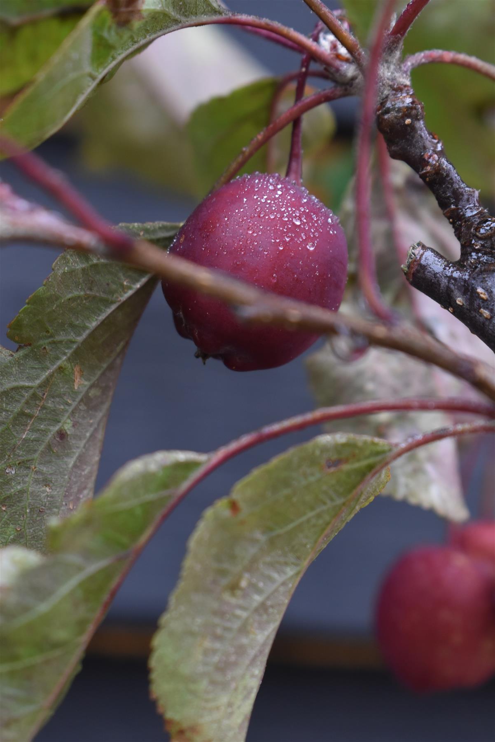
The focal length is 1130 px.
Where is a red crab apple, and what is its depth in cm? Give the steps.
Location: (263, 259)
Endpoints: (217, 357), (294, 183)
Span in the image = √((294 - 217)² + (357 - 183)²) = 190 px
True span ≈ 2.3 cm
Depth = focal length · true span / span in the image = 1130 · 2.3 / 190 = 13.7 cm
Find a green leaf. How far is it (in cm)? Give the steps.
Location: (243, 125)
Endpoints: (191, 143), (330, 109)
Span in the image = √((330 - 191)² + (143 - 109)²) = 143 px
True span ≈ 2.5 cm
Depth = focal length · true span / span in the image = 1130 · 2.5 / 143 = 19.8 cm
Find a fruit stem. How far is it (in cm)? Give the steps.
Location: (297, 122)
Endpoints: (291, 179), (319, 21)
Span in the image = √((319 - 291)² + (179 - 21)²) = 160 px
True span ≈ 2.2 cm
Depth = focal length · true span / span in the image = 1130 · 2.2 / 160 = 15.5 cm
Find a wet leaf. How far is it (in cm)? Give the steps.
Location: (394, 381)
Endpoints: (328, 346), (467, 516)
Span in the image = √((467 - 328)² + (516 - 346)²) = 220 px
True span ≈ 3.9 cm
Depth = focal length · true span / span in the image = 1130 · 3.9 / 220 = 20.0 cm
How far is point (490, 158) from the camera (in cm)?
24.6
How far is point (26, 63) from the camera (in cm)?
14.6
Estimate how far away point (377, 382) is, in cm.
20.5
